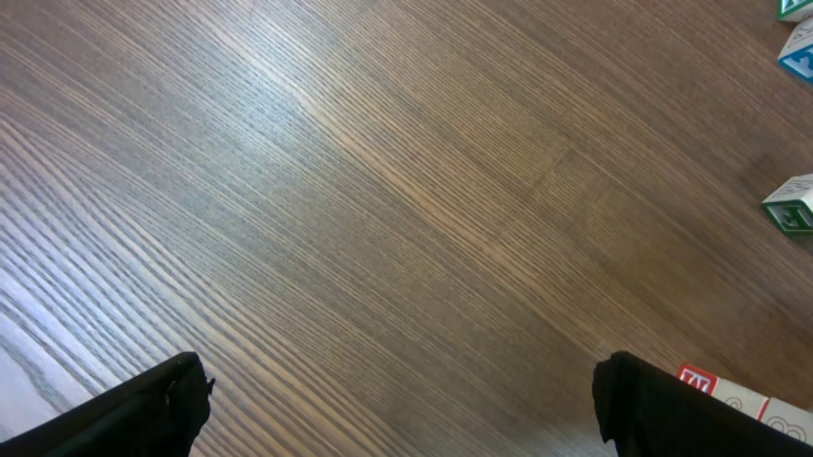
Operator: Moving forward 10 inches along where it's aimed, does the hand stay short of the green-lettered cube at (x=789, y=203)?
Options: No | Yes
Robot: No
Operator: What's the lateral misalignment of the green-lettered cube at (x=789, y=203) relative to the jaws?
Options: left: 10.0 inches | right: 10.0 inches
Robot: right: 10.0 inches
